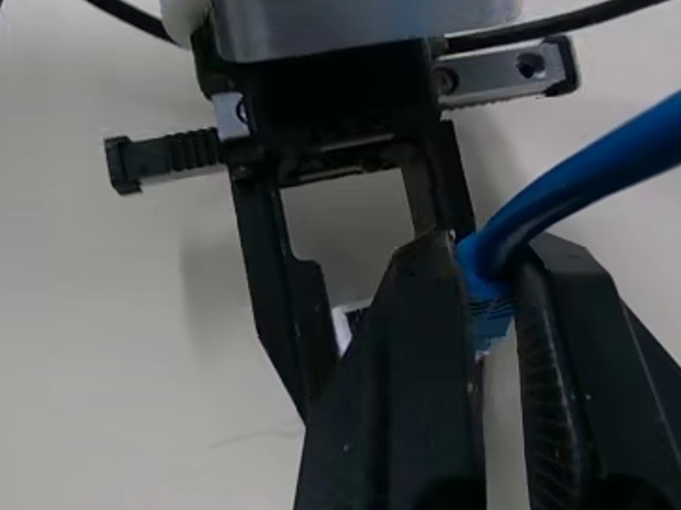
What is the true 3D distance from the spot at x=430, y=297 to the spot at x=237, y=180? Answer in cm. ~8.5 centimetres
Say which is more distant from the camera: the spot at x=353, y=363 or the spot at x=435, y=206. the spot at x=435, y=206
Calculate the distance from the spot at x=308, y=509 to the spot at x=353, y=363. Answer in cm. ~1.4 centimetres
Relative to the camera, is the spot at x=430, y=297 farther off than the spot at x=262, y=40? no
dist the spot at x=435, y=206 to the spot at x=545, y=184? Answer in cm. ~8.5 centimetres
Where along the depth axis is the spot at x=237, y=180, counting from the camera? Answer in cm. ~15.4 centimetres
